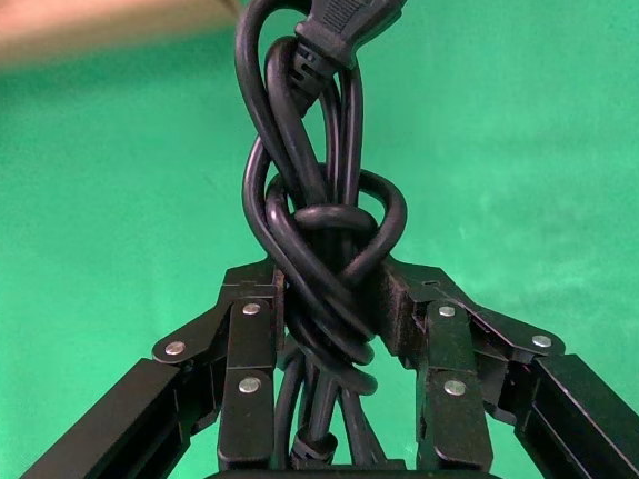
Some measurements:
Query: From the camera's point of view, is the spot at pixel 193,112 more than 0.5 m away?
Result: no
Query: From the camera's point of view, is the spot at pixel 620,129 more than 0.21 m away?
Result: yes
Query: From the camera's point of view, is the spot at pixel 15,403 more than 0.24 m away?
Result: yes
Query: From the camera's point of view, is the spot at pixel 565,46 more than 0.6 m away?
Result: no
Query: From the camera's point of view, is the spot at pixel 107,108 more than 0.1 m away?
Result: yes
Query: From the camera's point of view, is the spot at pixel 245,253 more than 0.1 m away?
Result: yes
